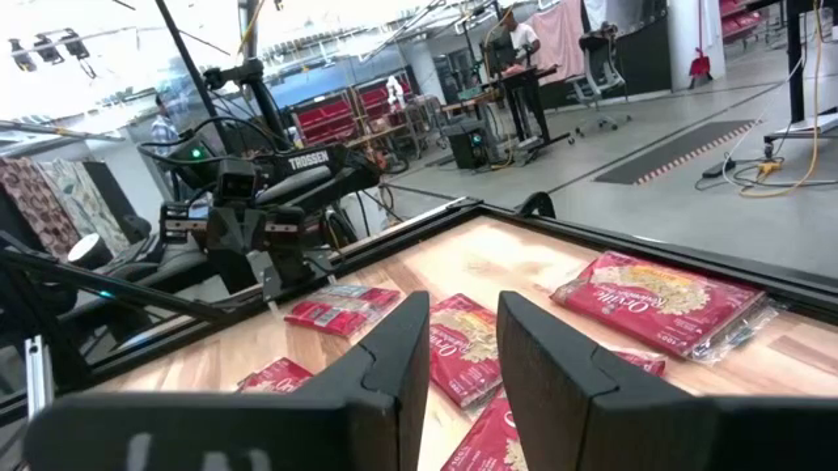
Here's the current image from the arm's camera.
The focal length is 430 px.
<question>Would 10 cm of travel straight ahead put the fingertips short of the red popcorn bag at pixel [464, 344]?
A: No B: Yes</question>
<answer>B: Yes</answer>
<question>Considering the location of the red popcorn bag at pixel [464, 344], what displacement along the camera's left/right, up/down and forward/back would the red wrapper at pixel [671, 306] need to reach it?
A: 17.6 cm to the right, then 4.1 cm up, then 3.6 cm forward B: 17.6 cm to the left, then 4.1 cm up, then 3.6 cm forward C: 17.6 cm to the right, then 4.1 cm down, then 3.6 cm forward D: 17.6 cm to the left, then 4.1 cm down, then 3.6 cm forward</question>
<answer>D: 17.6 cm to the left, then 4.1 cm down, then 3.6 cm forward</answer>
